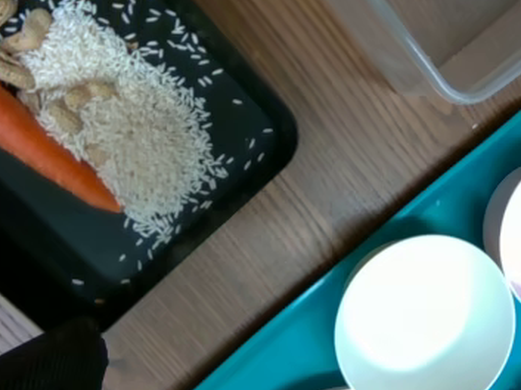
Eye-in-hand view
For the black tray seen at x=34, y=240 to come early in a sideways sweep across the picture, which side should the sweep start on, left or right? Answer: left
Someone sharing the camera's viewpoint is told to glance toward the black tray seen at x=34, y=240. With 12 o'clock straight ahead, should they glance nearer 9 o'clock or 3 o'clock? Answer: 9 o'clock
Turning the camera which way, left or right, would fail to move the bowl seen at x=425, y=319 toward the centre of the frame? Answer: left
